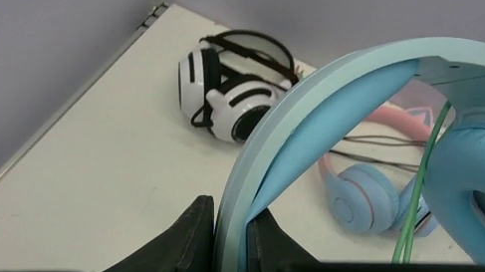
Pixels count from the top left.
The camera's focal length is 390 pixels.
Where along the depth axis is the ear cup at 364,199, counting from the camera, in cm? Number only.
44.5
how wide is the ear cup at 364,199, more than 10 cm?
no
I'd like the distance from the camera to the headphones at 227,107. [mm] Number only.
477
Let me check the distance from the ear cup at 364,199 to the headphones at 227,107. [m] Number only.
0.196
